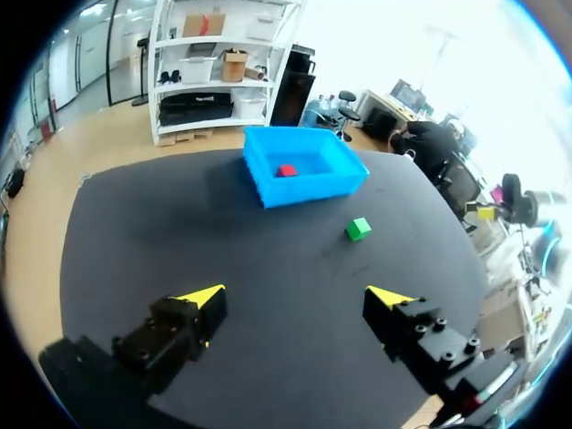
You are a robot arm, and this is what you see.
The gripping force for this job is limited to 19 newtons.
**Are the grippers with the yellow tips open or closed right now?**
They look open.

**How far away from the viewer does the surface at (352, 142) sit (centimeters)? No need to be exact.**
Around 227 centimeters

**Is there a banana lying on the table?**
No, there is no banana on the table.

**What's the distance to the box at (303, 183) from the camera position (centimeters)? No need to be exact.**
Around 32 centimeters

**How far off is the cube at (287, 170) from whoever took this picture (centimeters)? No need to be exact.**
Around 36 centimeters

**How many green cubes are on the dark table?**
There is one green cube on the table.

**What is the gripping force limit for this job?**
The gripping force limit is 19 newtons.

